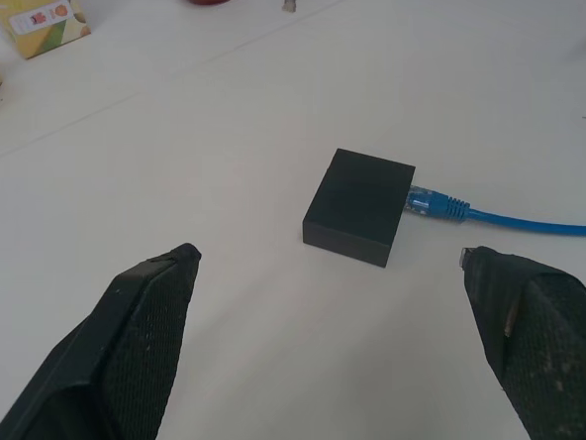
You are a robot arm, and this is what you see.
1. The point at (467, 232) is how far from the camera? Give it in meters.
0.196 m
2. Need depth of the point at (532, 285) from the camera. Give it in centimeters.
7.0 cm
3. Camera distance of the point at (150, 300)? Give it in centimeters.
7.2 cm
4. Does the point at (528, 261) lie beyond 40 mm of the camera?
yep
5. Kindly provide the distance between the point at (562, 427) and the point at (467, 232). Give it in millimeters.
143 mm
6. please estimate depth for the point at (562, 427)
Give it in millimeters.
62 mm
